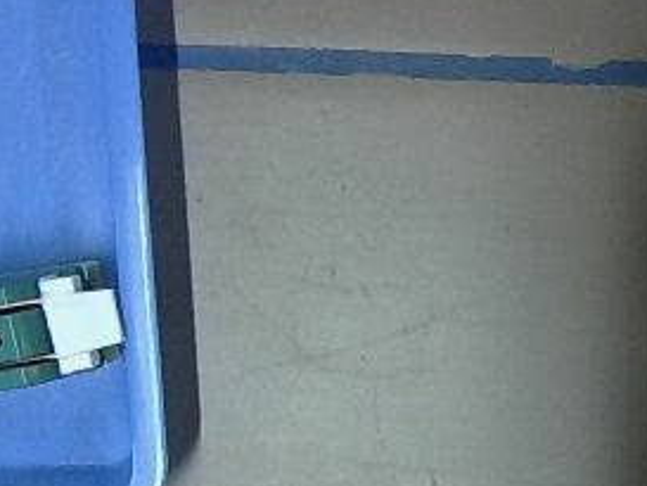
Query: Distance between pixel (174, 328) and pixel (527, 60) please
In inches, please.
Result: 7.4 inches
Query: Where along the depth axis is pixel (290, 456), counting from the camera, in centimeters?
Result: 48.4 centimeters
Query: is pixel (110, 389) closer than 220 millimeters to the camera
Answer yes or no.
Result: no
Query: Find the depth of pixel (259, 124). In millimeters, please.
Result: 469 millimeters
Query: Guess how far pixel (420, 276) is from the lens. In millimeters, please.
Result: 465 millimeters
